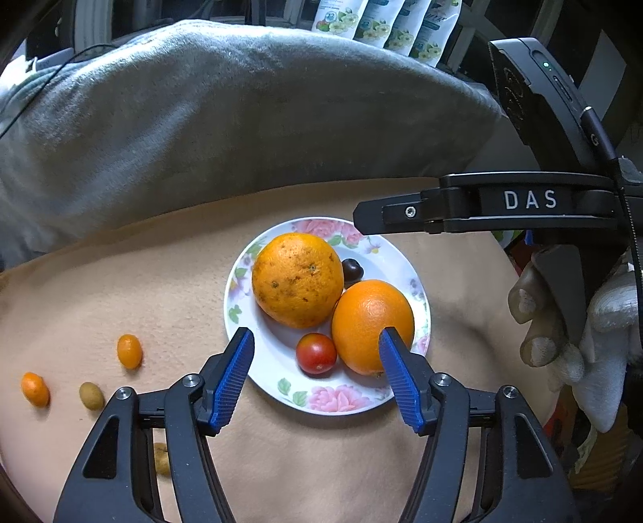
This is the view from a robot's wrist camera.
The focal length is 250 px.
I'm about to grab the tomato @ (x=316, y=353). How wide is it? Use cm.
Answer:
3.2 cm
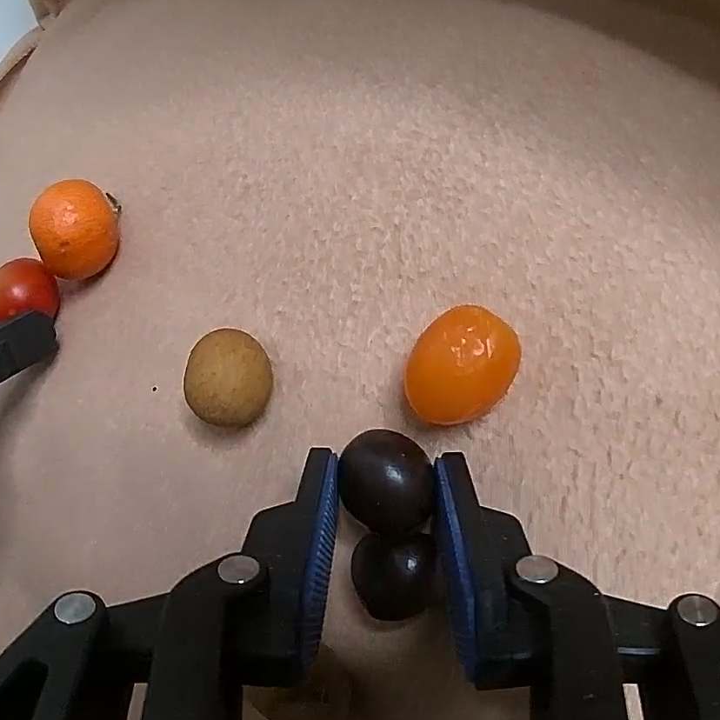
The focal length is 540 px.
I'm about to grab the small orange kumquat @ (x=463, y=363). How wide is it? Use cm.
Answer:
3.0 cm
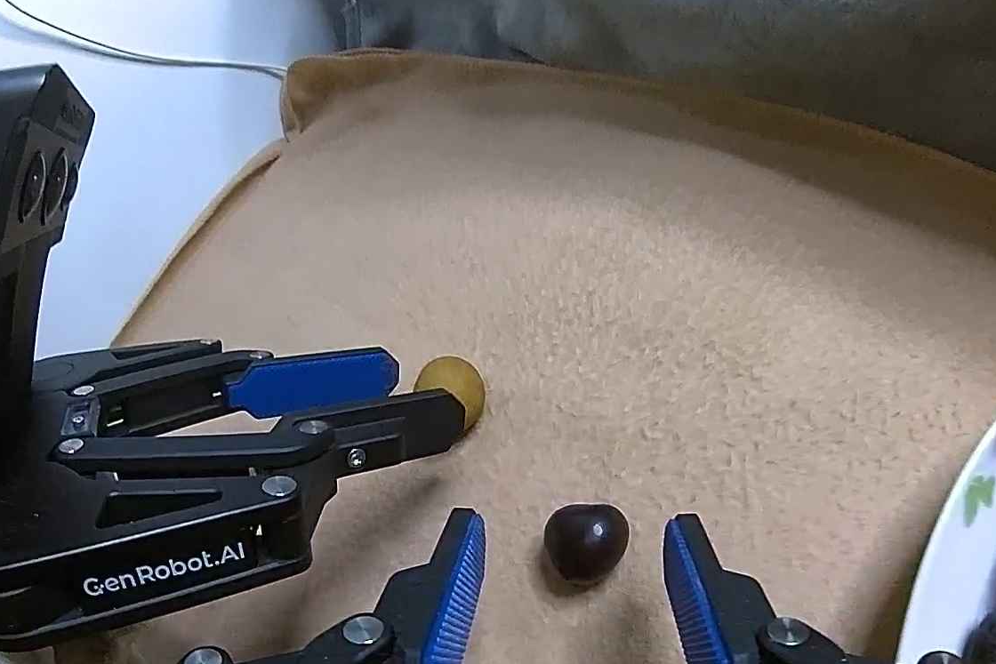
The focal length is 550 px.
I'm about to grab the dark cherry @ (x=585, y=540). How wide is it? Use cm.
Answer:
2.3 cm
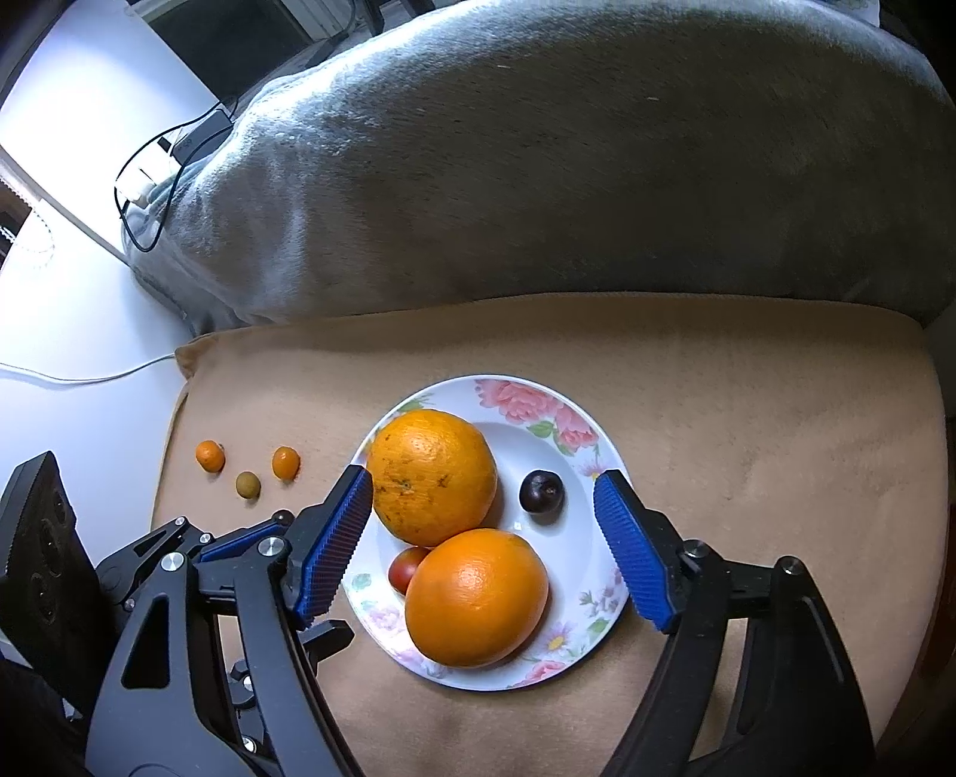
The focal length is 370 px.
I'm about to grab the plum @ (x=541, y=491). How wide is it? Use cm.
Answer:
2.5 cm
